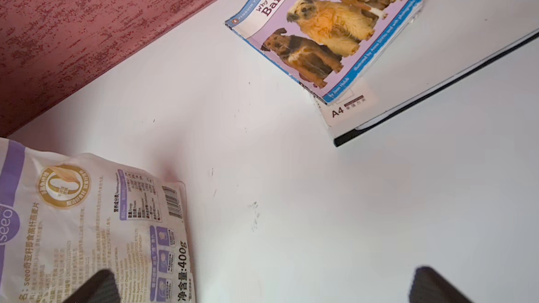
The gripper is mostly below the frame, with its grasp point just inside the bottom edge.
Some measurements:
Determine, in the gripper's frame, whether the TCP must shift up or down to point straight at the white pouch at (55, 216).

down

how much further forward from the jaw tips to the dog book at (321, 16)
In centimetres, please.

34.4 centimetres

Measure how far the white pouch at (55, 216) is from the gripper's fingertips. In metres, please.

0.252 metres

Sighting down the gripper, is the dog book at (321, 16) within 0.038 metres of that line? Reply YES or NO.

NO

